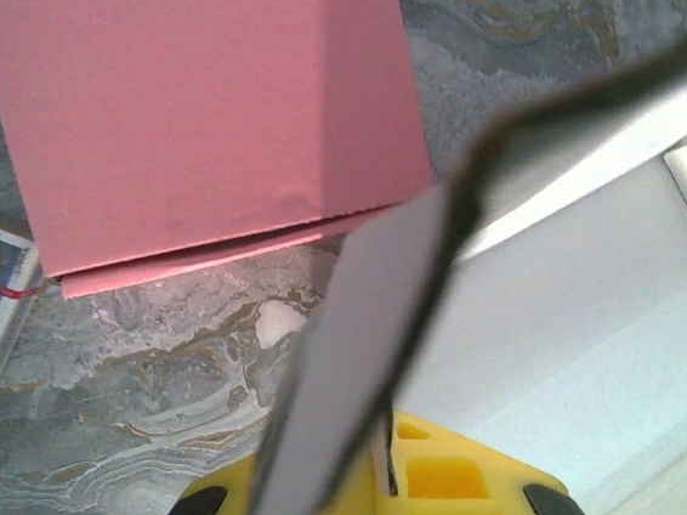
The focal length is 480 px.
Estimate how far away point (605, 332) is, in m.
0.23
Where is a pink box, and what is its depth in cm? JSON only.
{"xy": [206, 114], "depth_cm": 15.3}
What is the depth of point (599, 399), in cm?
23.0
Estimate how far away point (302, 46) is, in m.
0.16
